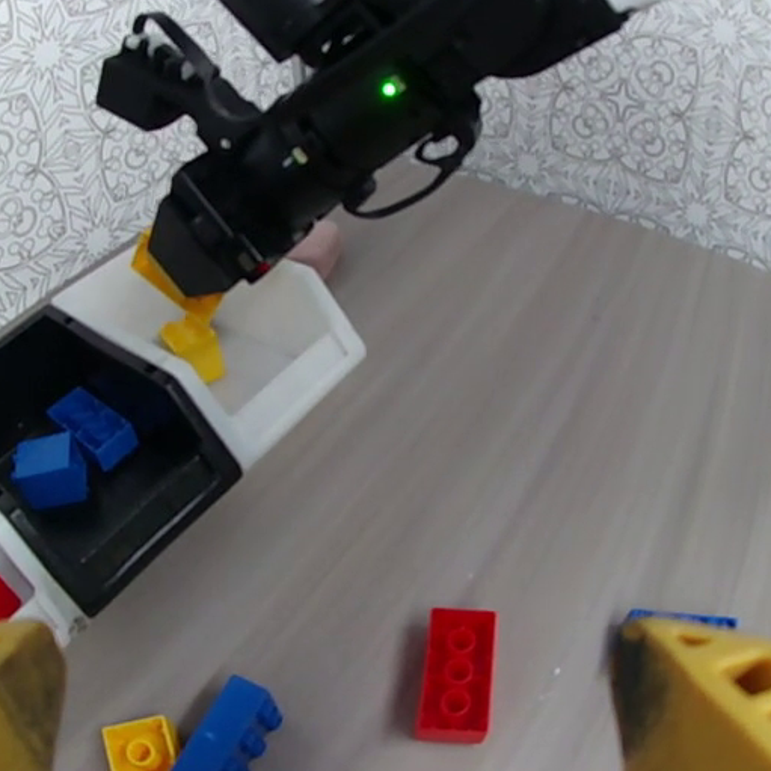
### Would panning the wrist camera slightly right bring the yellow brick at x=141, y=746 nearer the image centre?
no

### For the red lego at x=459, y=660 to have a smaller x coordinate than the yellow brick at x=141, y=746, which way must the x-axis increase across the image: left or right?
left

